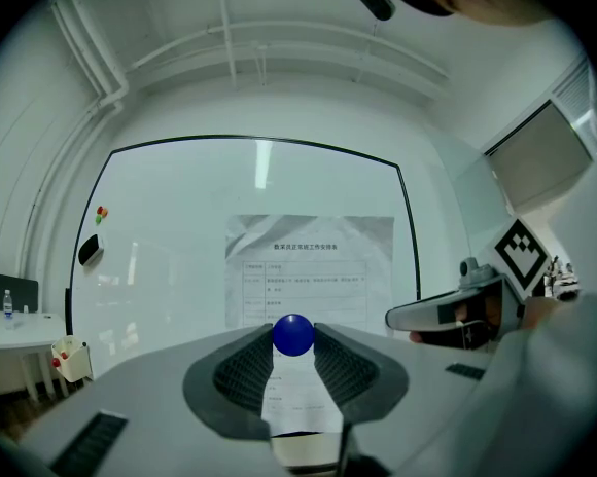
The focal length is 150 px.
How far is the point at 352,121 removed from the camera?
0.557 m

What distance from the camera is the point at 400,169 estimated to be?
532mm

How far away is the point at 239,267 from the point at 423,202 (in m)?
0.684

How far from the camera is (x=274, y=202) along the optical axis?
39.0 cm

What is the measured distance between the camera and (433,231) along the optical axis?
490mm

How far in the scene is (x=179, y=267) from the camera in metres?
0.304

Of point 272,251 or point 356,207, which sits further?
point 356,207

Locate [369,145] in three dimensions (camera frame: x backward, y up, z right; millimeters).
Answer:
(-529, 361, 273)

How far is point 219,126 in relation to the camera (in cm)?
42.9

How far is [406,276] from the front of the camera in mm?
417

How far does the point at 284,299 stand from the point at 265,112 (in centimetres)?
63.0

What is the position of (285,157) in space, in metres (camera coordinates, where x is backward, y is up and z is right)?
(-0.435, 0.241, -0.036)

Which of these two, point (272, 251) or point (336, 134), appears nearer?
point (272, 251)

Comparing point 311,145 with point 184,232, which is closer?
point 184,232

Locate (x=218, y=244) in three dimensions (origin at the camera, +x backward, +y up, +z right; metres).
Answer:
(-0.337, -0.012, -0.186)

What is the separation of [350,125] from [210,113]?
0.541 meters

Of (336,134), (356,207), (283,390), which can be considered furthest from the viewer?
(336,134)

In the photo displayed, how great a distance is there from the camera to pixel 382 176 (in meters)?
0.494

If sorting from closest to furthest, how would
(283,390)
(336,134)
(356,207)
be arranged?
(283,390) < (356,207) < (336,134)

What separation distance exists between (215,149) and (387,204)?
22.13 inches

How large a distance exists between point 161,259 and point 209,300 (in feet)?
0.533

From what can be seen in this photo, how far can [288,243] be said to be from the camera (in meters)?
0.369

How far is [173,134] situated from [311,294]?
2.245ft
